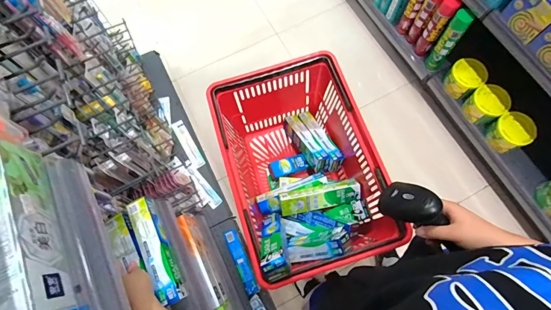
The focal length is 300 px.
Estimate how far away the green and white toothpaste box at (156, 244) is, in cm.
55.8
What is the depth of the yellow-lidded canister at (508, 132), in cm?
116.6
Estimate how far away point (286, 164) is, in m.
0.818
